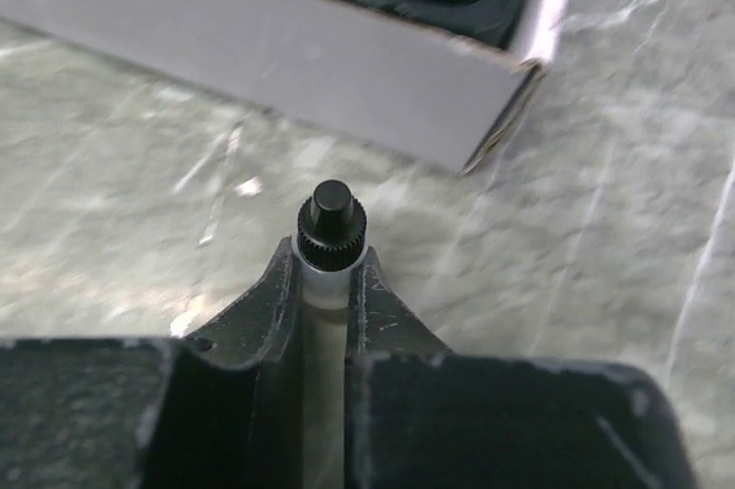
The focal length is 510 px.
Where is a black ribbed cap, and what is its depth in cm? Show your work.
Pixel: (333, 221)
Edges: (298, 224), (365, 227)
Size in pixels = √((365 − 298)² + (227 − 224)²) = 67 px
Physical size ≈ 1.5 cm
Distance from the camera = focal length × physical size / size in pixels = 510 × 1.5 / 67 = 11.4 cm
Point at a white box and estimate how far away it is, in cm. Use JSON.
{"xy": [268, 51], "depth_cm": 14.7}
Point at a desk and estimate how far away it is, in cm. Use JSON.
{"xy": [618, 207], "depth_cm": 17.2}
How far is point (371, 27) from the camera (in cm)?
12.6
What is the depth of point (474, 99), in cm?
13.4
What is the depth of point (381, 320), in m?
0.089
